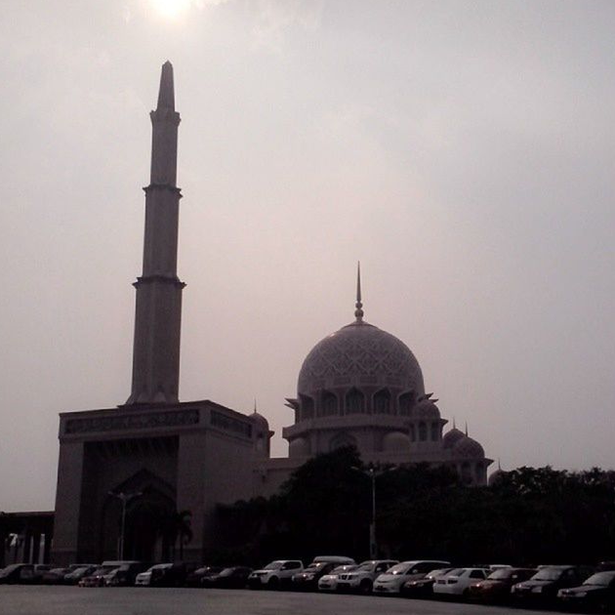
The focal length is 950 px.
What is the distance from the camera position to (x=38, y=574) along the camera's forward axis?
38.4 meters

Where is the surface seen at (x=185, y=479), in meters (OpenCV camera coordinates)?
(-6.78, 9.62, 53.28)

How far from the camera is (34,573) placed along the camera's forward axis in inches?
1508

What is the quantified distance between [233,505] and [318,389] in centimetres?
2214

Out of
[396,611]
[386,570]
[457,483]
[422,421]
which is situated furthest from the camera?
[422,421]

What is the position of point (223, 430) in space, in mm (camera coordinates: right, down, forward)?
(-4944, 7175, 55908)

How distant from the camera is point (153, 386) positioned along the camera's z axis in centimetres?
5718

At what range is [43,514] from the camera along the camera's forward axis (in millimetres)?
61840

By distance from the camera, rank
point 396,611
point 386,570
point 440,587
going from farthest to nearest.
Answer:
1. point 386,570
2. point 440,587
3. point 396,611

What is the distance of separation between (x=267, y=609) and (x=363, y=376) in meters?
53.4

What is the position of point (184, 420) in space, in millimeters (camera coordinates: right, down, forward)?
(-7048, 6437, 54499)

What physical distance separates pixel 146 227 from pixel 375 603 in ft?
133

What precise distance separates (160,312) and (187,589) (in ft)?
92.9

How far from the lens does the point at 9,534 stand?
216 feet

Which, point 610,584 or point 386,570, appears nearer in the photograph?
point 610,584

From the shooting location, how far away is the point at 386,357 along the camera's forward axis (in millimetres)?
75073

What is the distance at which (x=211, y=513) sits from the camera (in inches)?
2081

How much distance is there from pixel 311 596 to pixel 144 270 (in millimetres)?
35911

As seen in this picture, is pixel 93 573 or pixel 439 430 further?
pixel 439 430

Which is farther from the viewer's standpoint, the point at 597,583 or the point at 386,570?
the point at 386,570

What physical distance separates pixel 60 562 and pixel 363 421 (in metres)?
25.5

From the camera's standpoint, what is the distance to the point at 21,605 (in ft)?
70.0

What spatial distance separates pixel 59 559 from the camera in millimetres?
54594
